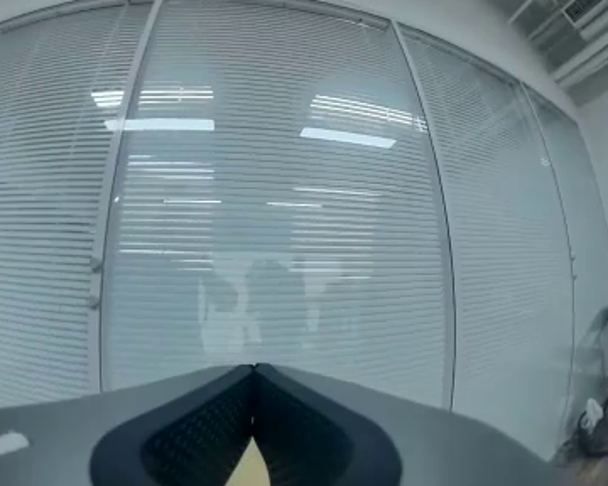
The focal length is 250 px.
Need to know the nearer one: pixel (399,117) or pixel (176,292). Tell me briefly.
Pixel (176,292) is in front.
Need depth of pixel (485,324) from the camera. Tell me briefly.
Roughly 86.8 cm from the viewpoint.
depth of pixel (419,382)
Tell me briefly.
It's roughly 77.4 cm from the lens.
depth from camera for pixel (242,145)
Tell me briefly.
Its depth is about 74.2 cm.
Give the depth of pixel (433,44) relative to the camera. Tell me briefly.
About 109.6 cm.
